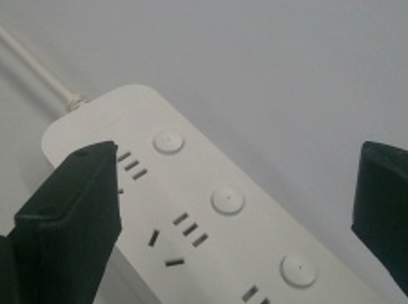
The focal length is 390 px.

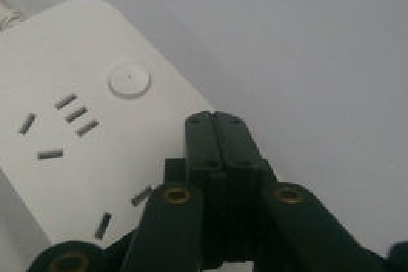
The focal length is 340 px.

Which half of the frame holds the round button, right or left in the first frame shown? Right
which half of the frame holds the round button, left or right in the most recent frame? Left
